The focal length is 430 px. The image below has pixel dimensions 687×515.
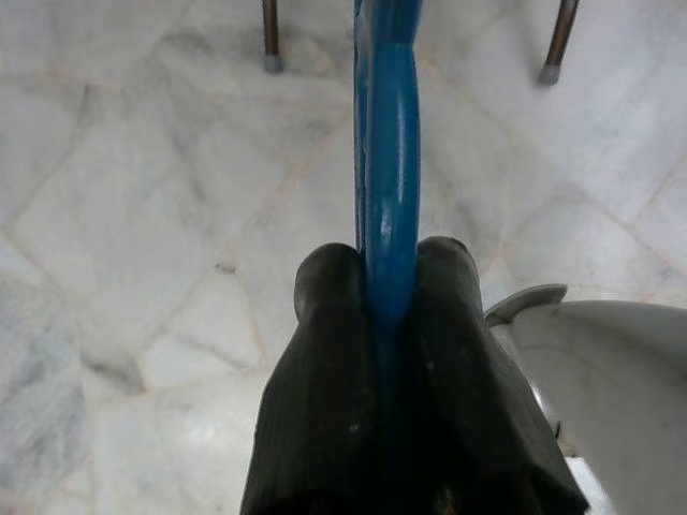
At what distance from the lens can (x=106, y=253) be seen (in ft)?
2.270

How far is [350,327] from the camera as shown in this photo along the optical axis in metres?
0.067

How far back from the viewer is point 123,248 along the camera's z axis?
0.687m

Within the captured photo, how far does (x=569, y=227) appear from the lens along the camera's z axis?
59.2 cm

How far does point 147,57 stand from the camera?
2.216ft

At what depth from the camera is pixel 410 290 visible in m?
0.073

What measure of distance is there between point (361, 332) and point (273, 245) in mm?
578

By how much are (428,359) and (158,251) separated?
2.257 feet

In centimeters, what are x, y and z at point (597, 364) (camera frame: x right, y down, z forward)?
(13.3, 5.5, 22.4)

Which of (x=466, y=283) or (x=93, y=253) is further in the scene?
(x=93, y=253)

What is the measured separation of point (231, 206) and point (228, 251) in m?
0.069

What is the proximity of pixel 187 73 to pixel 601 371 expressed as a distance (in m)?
0.676

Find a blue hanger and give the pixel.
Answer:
[386,161]

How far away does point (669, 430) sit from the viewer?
16.6cm

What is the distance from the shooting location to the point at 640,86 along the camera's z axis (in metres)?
0.592

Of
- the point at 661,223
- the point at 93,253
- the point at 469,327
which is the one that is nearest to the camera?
the point at 469,327

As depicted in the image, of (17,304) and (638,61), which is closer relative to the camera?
(638,61)

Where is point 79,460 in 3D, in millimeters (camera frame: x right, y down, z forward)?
(-429, 326, 693)
